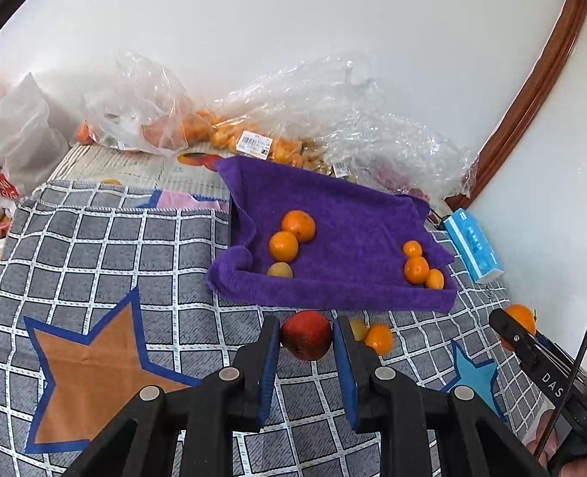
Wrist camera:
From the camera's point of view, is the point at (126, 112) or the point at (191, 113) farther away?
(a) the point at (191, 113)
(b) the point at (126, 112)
(a) the point at (191, 113)

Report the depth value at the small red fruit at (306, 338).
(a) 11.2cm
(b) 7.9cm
(a) 11.2cm

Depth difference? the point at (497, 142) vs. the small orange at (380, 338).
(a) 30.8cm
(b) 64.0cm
(a) 30.8cm

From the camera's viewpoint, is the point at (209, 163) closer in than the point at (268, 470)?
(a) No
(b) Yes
(a) No

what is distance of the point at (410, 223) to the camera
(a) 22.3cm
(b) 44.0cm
(b) 44.0cm

